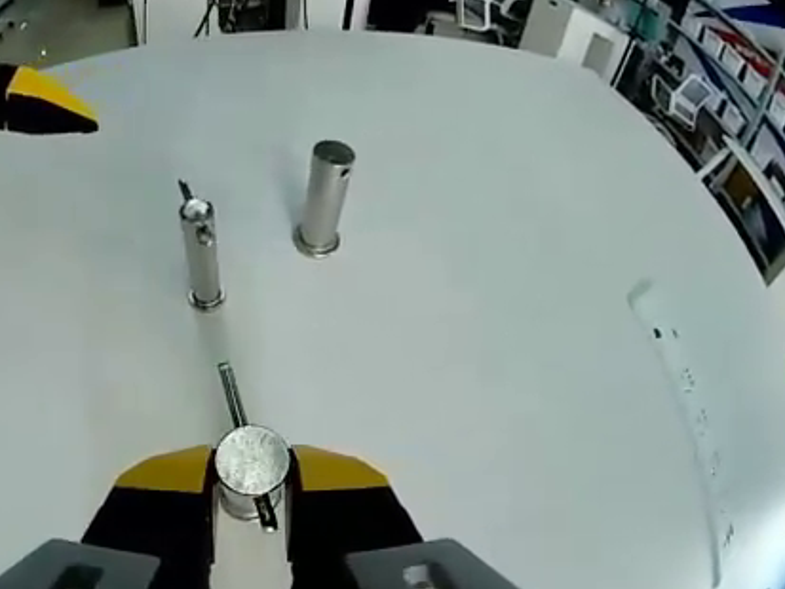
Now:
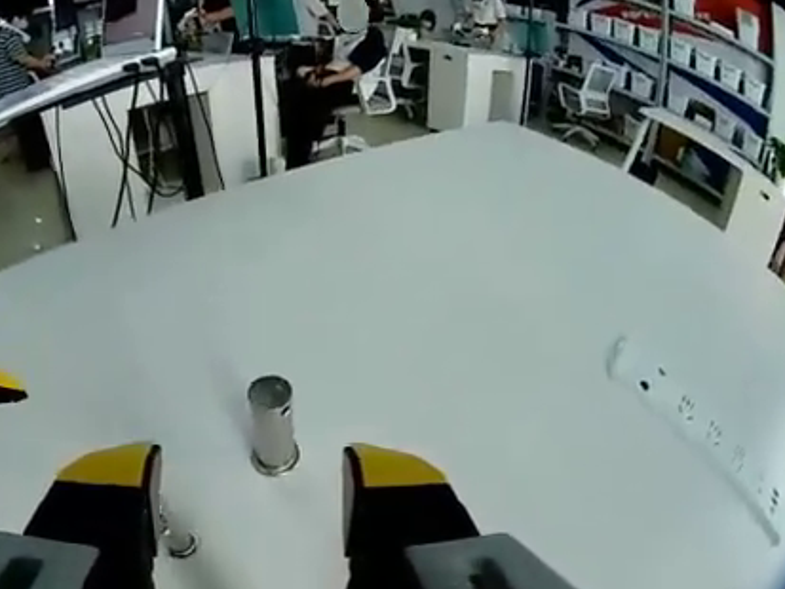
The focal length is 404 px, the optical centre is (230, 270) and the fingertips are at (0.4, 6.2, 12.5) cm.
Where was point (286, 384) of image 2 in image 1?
[349, 150]
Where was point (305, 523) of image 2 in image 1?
[332, 306]
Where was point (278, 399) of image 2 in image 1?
[340, 158]
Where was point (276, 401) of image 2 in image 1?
[338, 159]
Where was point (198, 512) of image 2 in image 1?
[229, 272]
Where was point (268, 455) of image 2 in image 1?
[311, 232]
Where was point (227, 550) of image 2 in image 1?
[248, 312]
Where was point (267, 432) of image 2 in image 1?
[317, 205]
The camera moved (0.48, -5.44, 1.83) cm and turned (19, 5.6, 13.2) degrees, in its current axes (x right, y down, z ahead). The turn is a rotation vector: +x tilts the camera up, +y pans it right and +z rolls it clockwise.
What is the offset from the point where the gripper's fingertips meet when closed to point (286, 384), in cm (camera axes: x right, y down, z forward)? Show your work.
Match in image 1: (349, 150)
Lens distortion: too large to triangulate
Depth ≈ 17.1 cm
Right of the camera ≈ 2.4 cm
Down from the camera ≈ 5.0 cm
From the fingertips = (right, down, depth) - fingertips = (2.4, 5.0, 17.1) - (0.4, 6.2, 12.5) = (2.0, -1.2, 4.6) cm
Between the fingers? no
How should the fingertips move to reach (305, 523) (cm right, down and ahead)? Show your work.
Match in image 1: (332, 306)
Lens distortion: too large to triangulate
Depth ≈ 17.1 cm
Right of the camera ≈ 3.7 cm
Down from the camera ≈ 12.7 cm
From the fingertips = (right, down, depth) - fingertips = (3.7, 12.7, 17.1) - (0.4, 6.2, 12.5) = (3.3, 6.5, 4.6) cm
Between the fingers? no
